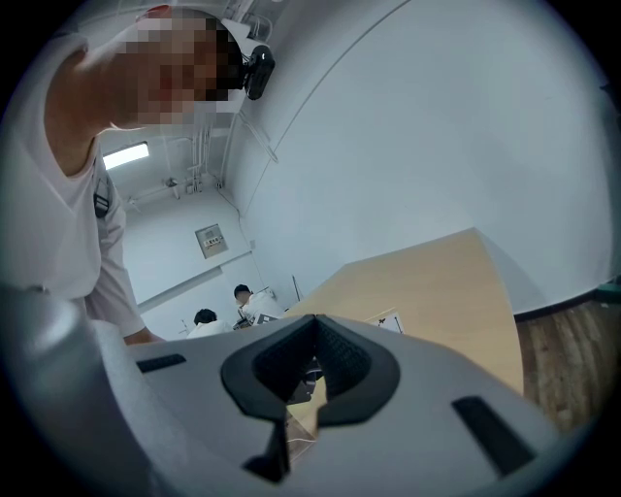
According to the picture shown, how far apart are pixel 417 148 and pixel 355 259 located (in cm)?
88.5

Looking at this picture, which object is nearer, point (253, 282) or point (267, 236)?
point (267, 236)

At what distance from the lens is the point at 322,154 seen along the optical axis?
1.01 m

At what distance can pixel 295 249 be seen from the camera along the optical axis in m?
1.72

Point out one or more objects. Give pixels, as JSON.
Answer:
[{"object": "holder", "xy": [387, 321]}]

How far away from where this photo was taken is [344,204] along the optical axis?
1.05 meters

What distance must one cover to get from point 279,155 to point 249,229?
5.025ft

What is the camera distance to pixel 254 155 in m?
1.58

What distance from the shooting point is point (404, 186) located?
0.74m

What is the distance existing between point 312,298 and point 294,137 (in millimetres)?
1301

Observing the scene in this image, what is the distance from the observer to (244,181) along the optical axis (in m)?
1.99

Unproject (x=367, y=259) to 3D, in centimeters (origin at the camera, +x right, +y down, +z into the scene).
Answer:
(41.1, 10.1, 106.5)

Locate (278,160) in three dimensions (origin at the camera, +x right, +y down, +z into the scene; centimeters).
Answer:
(-33.9, -86.3, 134.0)

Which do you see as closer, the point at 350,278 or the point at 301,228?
the point at 350,278

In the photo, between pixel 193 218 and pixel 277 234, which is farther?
pixel 193 218

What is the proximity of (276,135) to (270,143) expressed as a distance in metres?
0.13

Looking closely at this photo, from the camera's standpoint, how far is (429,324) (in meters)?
0.29

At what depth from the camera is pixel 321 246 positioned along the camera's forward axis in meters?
1.40
